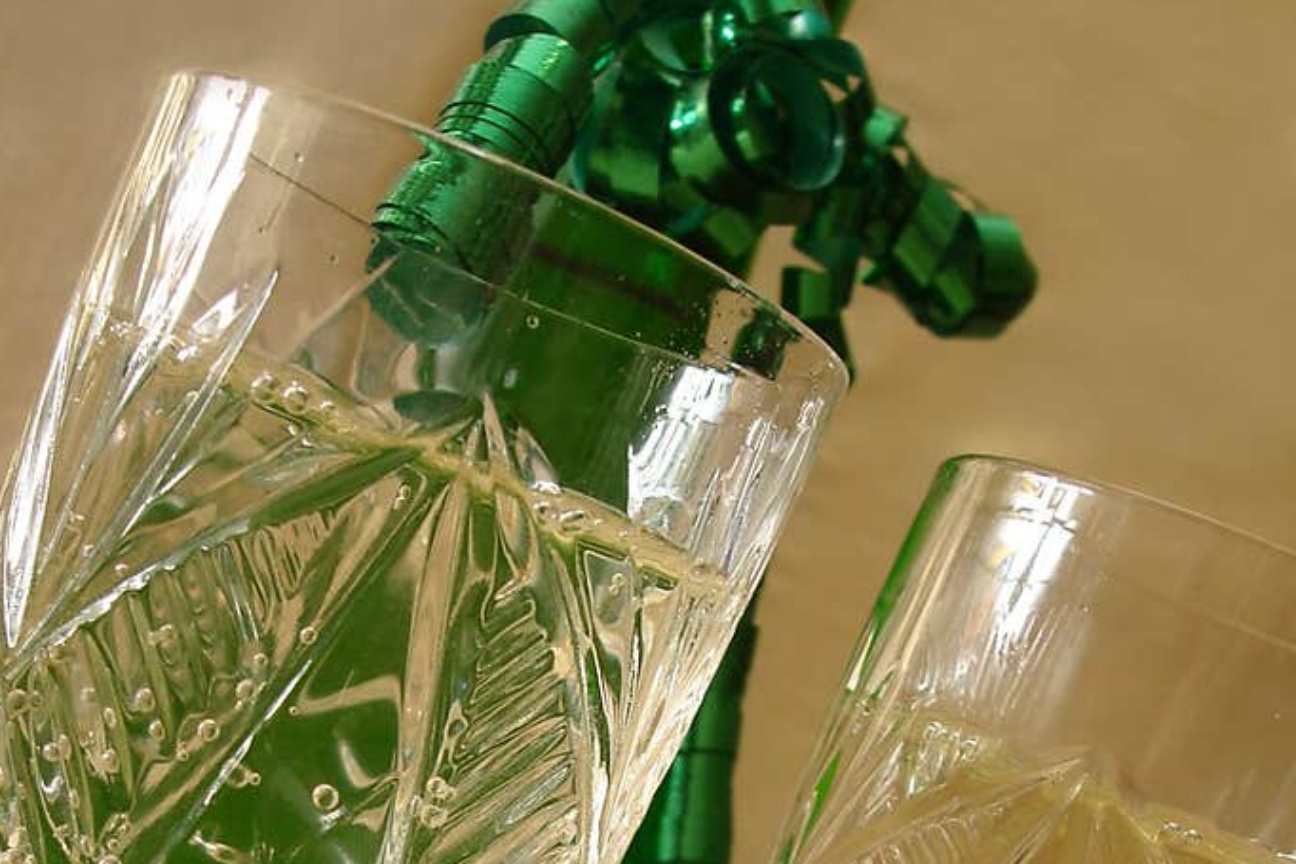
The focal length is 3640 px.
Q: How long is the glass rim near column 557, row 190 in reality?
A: close to 0.057 m
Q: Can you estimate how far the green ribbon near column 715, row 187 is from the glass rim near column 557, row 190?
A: About 0.117 m.
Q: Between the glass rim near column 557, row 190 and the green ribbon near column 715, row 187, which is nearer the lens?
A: Closer: the glass rim
